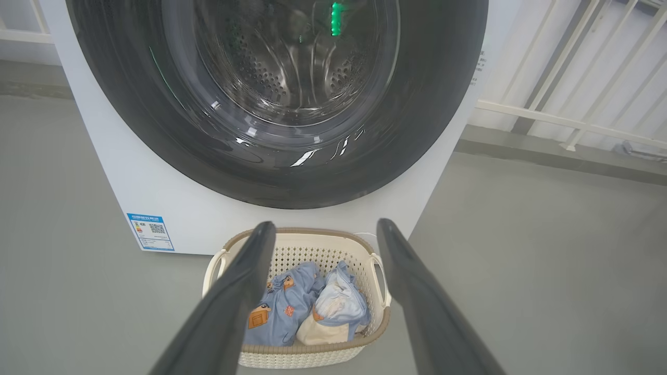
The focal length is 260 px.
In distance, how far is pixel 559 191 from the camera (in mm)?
1108

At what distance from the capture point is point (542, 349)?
0.52 m

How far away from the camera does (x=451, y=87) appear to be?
1.069ft

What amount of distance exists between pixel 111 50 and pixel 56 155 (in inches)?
30.34

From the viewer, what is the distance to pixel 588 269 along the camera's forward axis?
0.74 m

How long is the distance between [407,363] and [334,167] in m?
0.39

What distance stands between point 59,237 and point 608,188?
2107 millimetres

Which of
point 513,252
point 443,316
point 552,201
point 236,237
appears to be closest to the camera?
point 443,316

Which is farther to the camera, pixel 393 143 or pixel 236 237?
pixel 236 237

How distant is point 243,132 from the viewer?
407mm

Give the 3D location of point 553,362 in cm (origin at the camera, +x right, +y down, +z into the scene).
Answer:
(45.9, 37.2, 50.2)

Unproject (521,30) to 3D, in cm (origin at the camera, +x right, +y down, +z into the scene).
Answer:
(83.2, -67.3, 108.1)

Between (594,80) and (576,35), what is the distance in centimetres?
27.1

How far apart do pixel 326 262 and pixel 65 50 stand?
1.755ft

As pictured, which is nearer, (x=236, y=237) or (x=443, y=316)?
(x=443, y=316)

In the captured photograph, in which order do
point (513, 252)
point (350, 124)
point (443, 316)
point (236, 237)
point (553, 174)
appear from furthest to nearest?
point (553, 174) > point (513, 252) > point (236, 237) > point (350, 124) > point (443, 316)

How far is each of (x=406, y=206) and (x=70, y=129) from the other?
1.19 metres

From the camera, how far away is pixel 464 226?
81.7cm

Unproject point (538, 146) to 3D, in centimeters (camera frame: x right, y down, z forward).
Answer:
(111.5, -19.7, 135.1)

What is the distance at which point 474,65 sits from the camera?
0.31 meters

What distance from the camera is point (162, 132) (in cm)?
35.3

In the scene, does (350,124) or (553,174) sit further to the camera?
(553,174)

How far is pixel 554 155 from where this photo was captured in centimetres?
129.5
